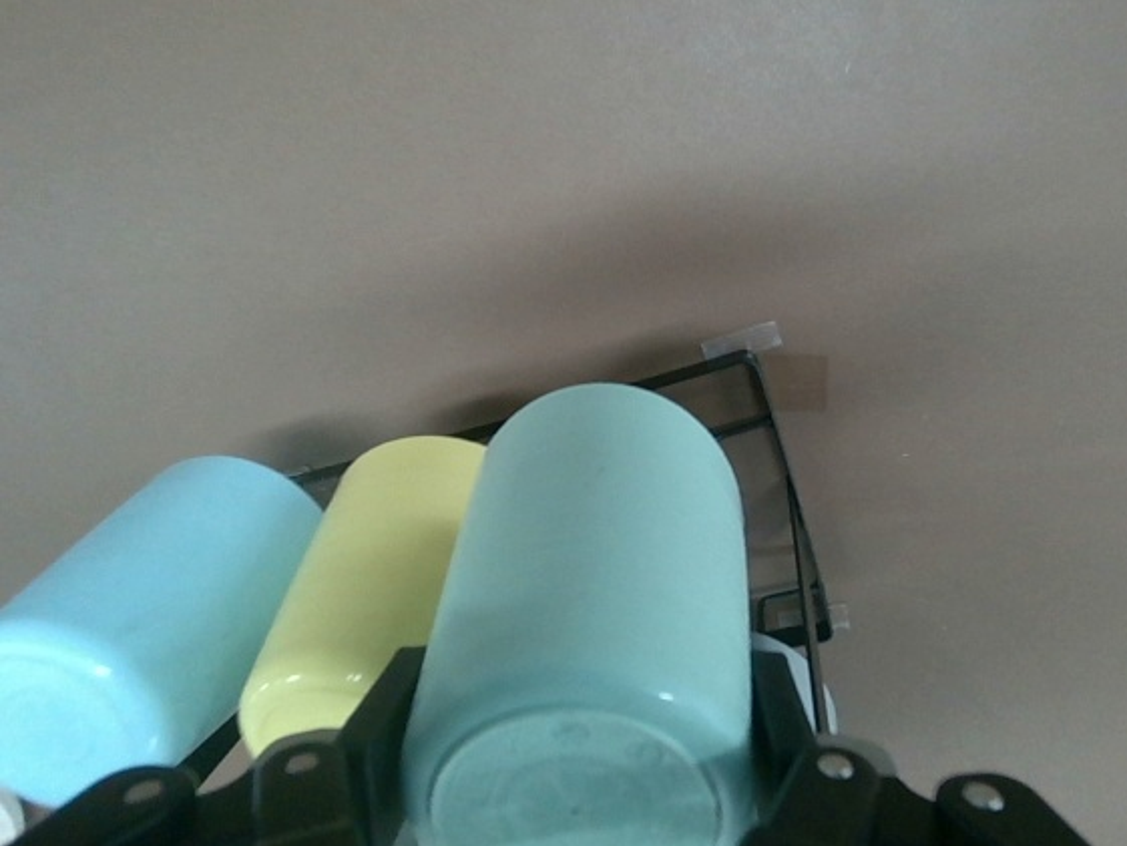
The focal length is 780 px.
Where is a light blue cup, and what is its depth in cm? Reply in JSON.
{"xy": [131, 642], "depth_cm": 19.0}
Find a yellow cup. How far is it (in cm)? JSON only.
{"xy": [364, 593], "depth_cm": 19.1}
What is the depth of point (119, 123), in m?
0.299
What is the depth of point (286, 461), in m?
0.342
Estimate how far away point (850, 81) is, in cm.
27.1
